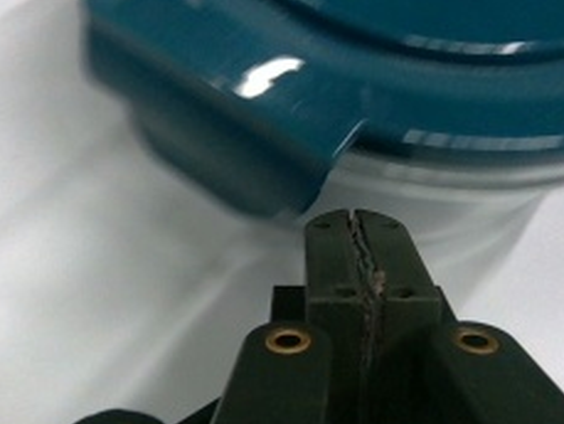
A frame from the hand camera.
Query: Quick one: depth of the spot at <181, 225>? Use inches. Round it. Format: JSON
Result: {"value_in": 6}
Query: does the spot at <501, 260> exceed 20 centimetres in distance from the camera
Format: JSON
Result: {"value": false}
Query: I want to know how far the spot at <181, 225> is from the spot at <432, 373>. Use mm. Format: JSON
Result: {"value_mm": 93}
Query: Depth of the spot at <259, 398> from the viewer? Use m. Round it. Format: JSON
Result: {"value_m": 0.06}
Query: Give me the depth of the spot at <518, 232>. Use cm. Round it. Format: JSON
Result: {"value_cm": 16}
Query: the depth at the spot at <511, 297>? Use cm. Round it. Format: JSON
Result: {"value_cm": 15}
